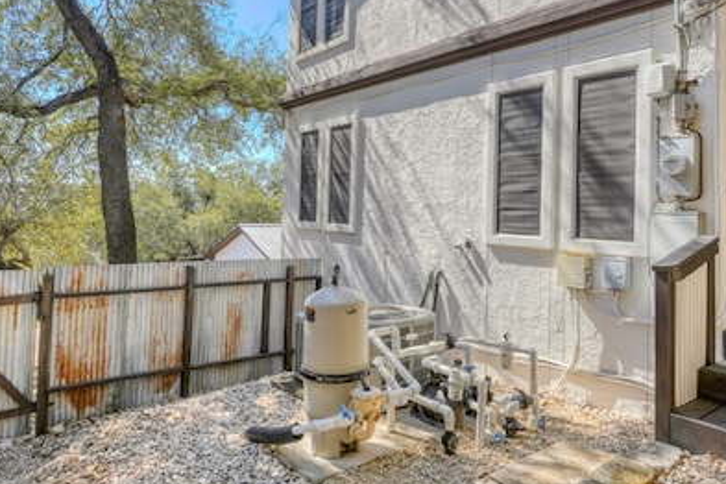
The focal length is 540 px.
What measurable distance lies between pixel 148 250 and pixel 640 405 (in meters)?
26.4

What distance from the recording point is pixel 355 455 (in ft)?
13.6

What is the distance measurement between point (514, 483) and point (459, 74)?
458 cm

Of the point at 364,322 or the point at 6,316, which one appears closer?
the point at 364,322

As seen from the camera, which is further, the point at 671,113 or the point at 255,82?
the point at 255,82

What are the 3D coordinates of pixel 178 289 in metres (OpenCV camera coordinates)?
(-2.16, 0.53, 6.46)

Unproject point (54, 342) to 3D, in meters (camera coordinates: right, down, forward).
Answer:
(-3.15, 1.00, 5.70)

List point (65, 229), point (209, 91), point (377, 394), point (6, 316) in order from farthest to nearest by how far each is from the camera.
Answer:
1. point (65, 229)
2. point (209, 91)
3. point (6, 316)
4. point (377, 394)

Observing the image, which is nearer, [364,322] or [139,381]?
[364,322]

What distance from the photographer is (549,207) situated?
17.5ft

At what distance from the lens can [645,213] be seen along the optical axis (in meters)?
4.59

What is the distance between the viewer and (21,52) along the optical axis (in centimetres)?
967

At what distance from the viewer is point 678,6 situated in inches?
165

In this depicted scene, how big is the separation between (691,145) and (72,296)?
19.7ft

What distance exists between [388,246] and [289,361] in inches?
80.4

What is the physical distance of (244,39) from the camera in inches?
442

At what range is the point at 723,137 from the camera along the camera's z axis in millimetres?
4187

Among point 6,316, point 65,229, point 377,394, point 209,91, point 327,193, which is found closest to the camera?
point 377,394

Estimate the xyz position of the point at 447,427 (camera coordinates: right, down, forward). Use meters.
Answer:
(0.63, 1.35, 4.11)

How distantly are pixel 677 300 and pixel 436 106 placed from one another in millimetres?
3801

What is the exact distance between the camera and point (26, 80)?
961cm

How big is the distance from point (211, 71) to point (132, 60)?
147 cm

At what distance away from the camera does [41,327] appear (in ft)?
18.2
